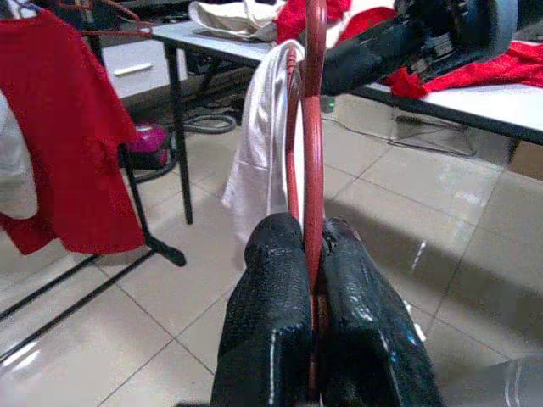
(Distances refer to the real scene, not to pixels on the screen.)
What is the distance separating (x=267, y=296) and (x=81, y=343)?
1.050m

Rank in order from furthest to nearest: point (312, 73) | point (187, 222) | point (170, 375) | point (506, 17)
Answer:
point (187, 222)
point (170, 375)
point (506, 17)
point (312, 73)

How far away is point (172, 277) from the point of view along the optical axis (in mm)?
1084

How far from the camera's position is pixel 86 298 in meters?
1.005

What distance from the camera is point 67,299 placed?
1.007m

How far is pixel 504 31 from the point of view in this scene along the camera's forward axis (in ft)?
0.535

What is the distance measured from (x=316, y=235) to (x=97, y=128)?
0.809 m

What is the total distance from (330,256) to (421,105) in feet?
1.960

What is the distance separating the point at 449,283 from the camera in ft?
3.693

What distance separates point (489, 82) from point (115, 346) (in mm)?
1057

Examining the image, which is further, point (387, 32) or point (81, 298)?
point (81, 298)

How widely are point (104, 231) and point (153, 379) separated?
407 mm

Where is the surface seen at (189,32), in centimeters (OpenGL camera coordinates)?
(-21.8, 44.9, -89.5)

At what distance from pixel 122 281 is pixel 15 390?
0.348 m

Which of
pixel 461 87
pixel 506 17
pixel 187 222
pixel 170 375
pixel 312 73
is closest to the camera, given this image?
pixel 312 73

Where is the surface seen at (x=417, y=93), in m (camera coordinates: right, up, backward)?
(0.241, 0.188, -0.578)

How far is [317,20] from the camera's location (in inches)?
2.84

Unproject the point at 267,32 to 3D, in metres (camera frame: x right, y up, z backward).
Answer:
(-0.014, 0.415, -0.827)

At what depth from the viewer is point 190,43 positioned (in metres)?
0.817

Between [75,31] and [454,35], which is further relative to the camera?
[75,31]

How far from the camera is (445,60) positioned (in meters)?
0.184

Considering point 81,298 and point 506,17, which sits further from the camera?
point 81,298

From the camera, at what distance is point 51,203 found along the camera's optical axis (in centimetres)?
87.4
